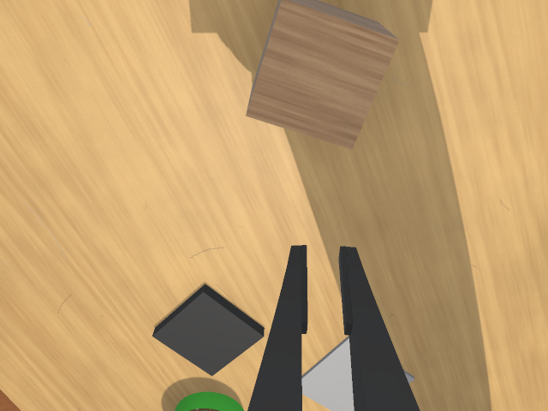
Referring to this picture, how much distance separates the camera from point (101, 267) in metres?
0.315

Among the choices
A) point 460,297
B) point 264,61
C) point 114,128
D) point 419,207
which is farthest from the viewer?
point 460,297

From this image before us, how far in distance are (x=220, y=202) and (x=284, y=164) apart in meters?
0.046

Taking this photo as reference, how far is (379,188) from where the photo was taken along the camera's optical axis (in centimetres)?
28.5

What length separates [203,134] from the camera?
0.271 m

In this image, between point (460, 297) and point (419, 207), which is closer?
point (419, 207)

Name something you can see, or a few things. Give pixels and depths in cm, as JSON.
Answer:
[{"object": "tile", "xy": [208, 330], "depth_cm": 32.8}, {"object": "cube", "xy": [320, 70], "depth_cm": 20.3}]

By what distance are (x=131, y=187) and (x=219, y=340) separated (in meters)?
0.122

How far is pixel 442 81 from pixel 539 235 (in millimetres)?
121

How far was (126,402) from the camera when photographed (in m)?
0.377

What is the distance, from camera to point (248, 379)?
36.2cm

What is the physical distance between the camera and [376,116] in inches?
10.38

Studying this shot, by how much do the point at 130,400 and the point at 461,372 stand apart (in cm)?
25.0

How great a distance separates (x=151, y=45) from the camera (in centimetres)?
24.8

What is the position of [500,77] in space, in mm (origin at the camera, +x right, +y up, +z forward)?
(118, 67, 253)

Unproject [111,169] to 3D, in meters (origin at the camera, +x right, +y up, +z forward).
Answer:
(-0.094, 0.021, 0.282)

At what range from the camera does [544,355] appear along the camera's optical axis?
346mm

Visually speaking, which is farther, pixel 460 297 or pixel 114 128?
pixel 460 297
